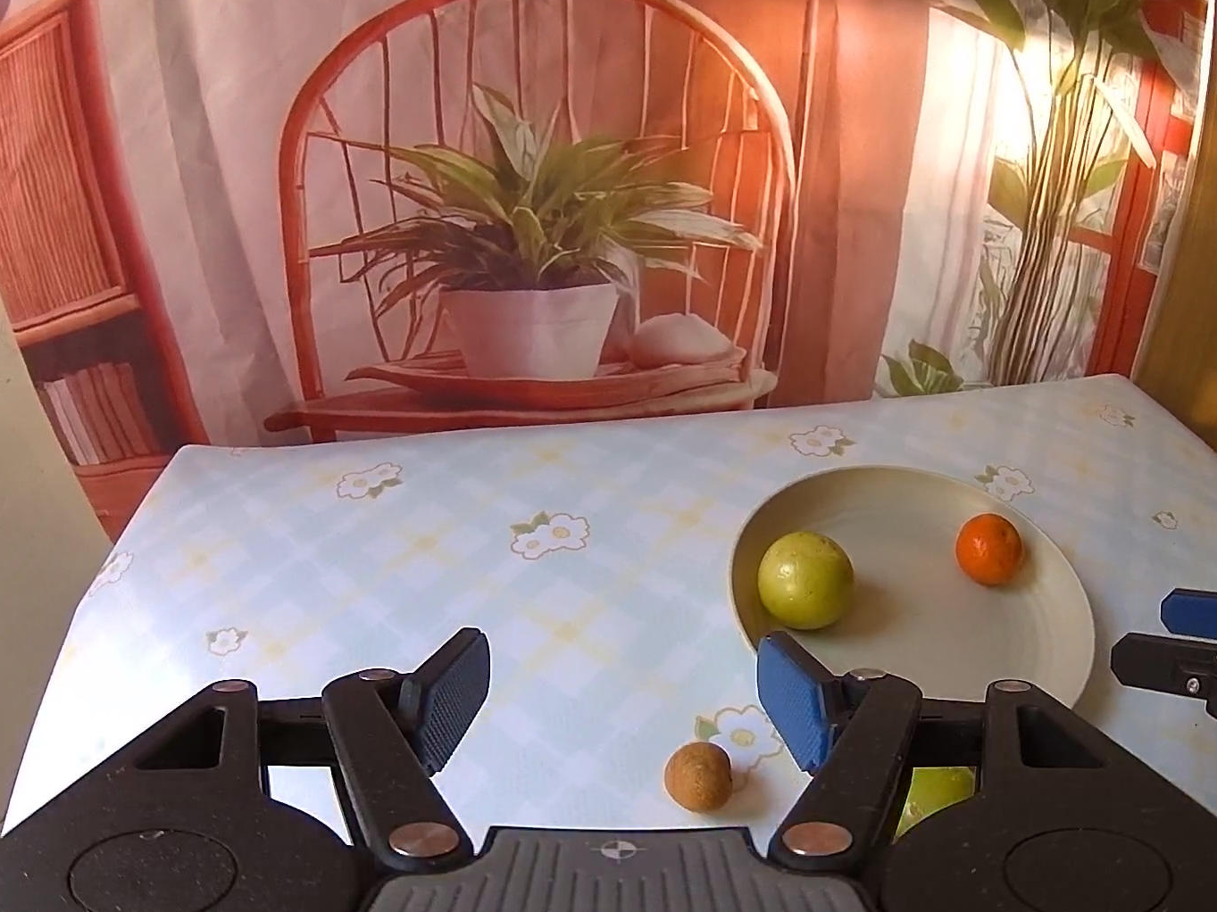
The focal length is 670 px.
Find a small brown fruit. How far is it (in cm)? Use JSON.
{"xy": [698, 777], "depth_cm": 23.3}
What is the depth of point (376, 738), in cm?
7.9
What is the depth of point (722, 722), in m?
0.278
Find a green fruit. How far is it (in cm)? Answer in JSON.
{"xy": [804, 580], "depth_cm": 29.2}
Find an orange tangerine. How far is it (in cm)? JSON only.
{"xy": [989, 547], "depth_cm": 31.4}
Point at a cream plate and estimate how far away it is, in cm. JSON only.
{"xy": [1045, 648], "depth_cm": 28.5}
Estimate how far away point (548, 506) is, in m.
0.399
